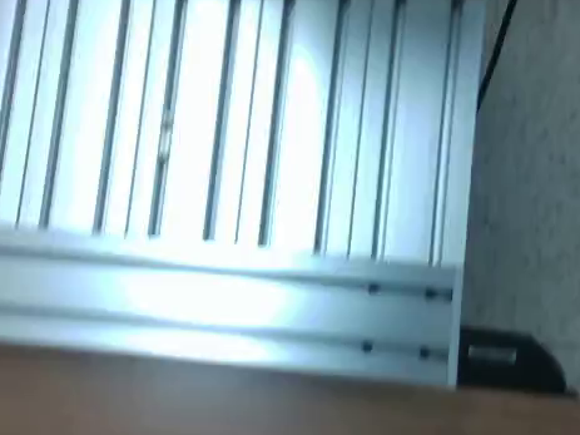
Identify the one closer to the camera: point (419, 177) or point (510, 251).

point (419, 177)

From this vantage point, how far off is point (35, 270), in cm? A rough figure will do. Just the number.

41

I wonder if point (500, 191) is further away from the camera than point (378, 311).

yes

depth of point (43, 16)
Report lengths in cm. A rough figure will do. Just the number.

44

